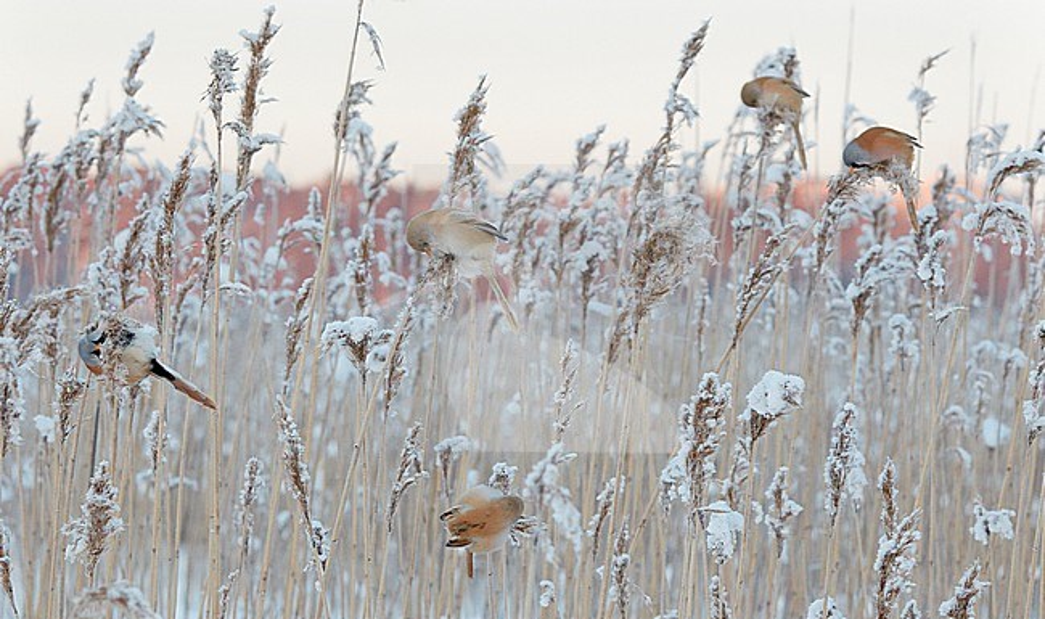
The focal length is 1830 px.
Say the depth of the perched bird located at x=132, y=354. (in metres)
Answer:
1.87
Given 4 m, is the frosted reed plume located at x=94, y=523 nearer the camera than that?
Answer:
yep
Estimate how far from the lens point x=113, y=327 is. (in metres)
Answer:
1.86
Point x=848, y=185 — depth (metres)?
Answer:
2.01
